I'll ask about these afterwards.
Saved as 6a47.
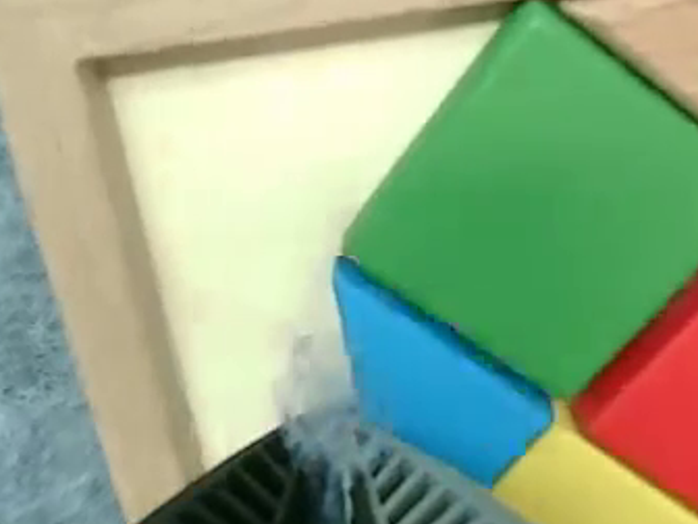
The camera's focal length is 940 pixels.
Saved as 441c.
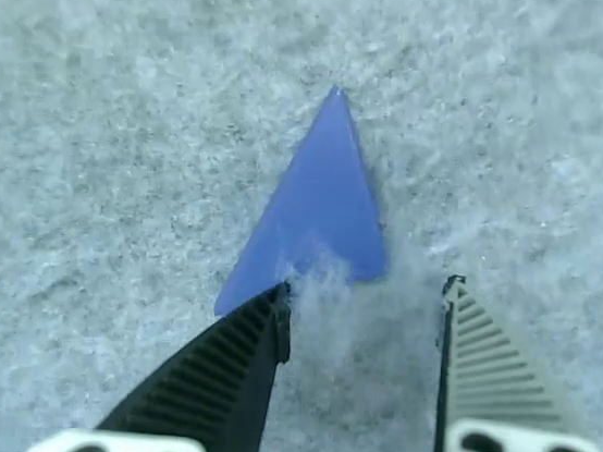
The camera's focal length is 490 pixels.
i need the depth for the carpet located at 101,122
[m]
0.112 meters
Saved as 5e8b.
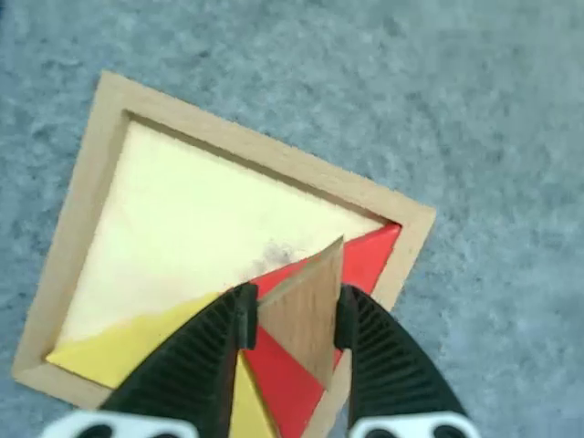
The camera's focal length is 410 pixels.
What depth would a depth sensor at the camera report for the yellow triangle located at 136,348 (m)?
0.151 meters
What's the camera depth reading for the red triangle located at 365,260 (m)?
0.145 meters
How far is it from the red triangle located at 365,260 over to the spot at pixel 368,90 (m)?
0.059 meters
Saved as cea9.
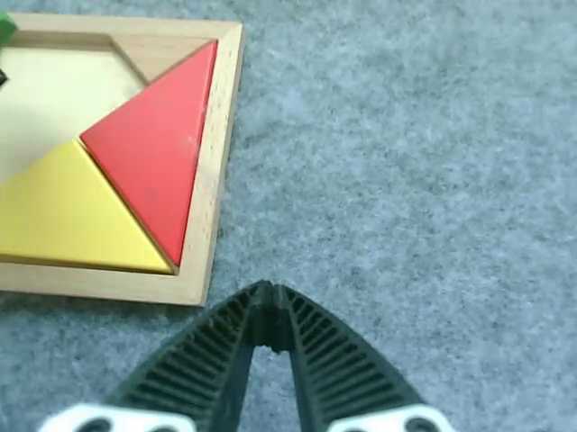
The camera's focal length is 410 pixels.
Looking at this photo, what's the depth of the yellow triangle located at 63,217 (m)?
0.149 meters
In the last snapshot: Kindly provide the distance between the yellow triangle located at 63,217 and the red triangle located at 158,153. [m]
0.041 meters
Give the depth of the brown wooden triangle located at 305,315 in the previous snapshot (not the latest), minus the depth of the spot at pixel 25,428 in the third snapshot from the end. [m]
-0.043 meters
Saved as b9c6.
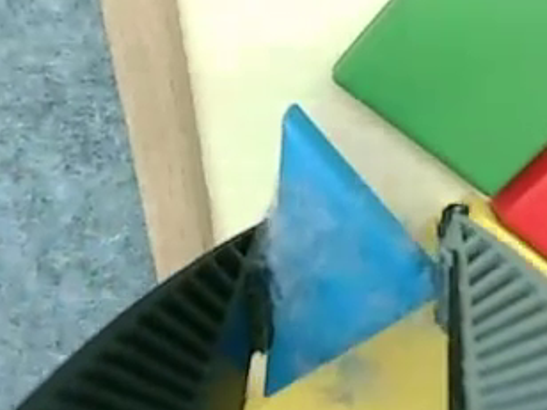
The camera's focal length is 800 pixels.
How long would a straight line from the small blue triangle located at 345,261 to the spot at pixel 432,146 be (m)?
0.028 meters
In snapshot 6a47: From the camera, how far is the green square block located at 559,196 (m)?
0.104 meters
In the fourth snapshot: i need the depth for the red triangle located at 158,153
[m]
0.156 meters
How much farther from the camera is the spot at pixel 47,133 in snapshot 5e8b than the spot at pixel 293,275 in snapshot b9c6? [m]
0.027 meters
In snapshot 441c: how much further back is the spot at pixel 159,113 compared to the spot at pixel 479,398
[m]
0.028 meters
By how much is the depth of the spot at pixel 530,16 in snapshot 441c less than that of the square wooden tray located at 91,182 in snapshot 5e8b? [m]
0.041 meters
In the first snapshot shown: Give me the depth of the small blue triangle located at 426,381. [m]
0.112 meters
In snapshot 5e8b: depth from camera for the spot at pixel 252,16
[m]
0.139 meters
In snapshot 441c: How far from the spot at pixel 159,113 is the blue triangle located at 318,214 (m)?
0.042 meters
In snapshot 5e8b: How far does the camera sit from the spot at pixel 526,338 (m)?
0.159 meters
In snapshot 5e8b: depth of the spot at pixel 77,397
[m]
0.156 meters
